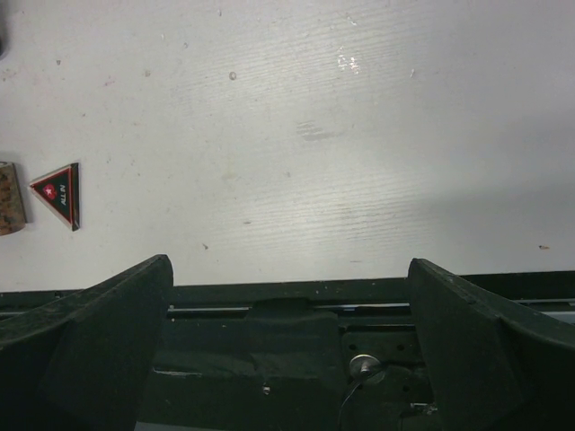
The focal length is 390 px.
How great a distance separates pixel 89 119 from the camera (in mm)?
357

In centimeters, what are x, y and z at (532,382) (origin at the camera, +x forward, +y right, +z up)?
(7.0, 4.5, -3.1)

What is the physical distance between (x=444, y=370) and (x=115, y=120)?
33.5 centimetres

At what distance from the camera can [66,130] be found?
0.370m

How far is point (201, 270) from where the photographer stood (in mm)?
366

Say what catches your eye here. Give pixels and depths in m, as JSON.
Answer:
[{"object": "triangle", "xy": [58, 193], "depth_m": 0.386}]

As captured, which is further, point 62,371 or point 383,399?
point 383,399

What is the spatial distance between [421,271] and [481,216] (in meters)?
0.170

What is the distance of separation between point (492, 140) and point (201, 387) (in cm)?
35.6

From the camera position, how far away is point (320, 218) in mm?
313

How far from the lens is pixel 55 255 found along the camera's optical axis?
1.387 feet

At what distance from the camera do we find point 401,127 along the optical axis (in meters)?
0.274

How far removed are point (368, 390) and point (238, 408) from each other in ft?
0.466

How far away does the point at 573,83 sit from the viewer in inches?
9.18

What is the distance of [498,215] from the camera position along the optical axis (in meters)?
0.268

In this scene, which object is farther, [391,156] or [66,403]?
[391,156]

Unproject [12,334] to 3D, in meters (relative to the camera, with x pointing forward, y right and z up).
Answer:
(0.073, -0.051, -0.022)

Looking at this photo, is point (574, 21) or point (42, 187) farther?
point (42, 187)
